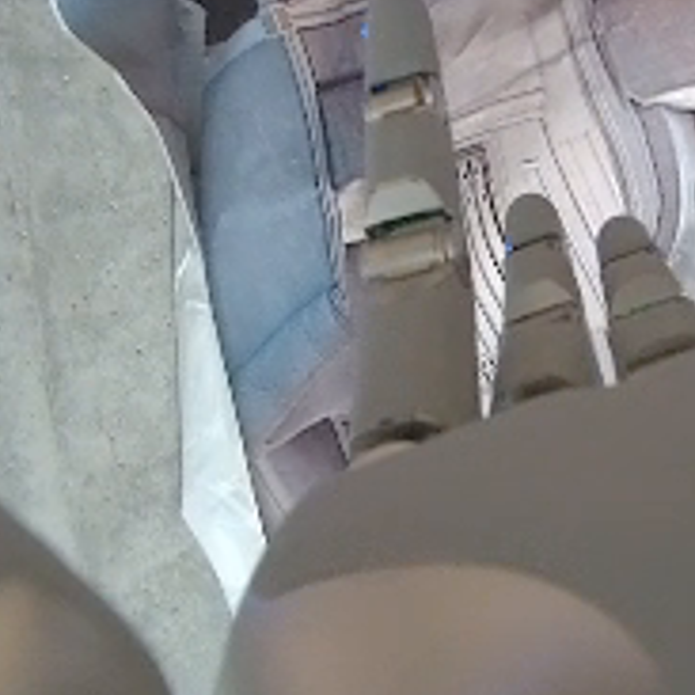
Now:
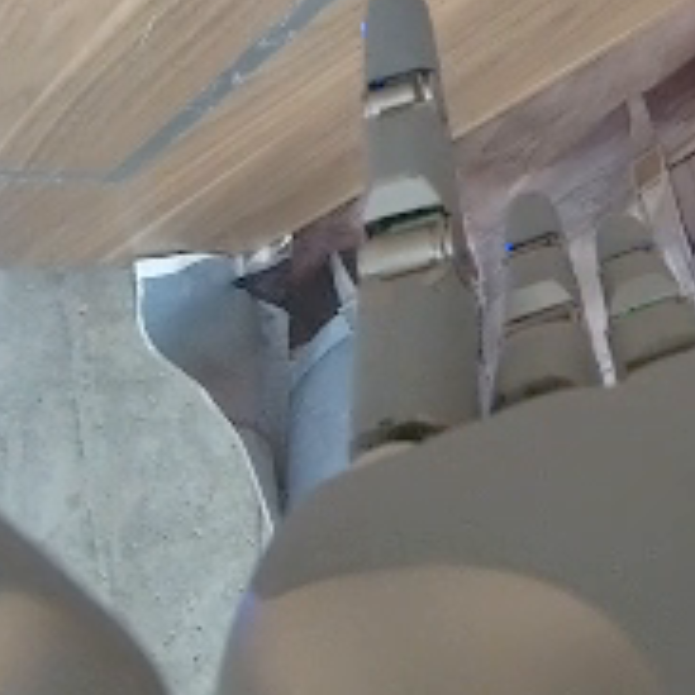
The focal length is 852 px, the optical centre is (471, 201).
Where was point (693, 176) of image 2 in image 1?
out of view
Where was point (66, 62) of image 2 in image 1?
out of view
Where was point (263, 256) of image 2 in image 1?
out of view
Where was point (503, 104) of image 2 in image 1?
out of view
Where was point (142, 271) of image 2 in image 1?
out of view
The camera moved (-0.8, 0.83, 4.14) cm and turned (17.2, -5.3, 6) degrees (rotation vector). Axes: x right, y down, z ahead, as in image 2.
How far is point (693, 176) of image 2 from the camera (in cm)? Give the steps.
In image 1: out of view, so can't triangulate
Depth by eye ≈ 52.1 cm
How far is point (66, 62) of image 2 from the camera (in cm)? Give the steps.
In image 1: out of view, so can't triangulate
Depth by eye ≈ 42.9 cm
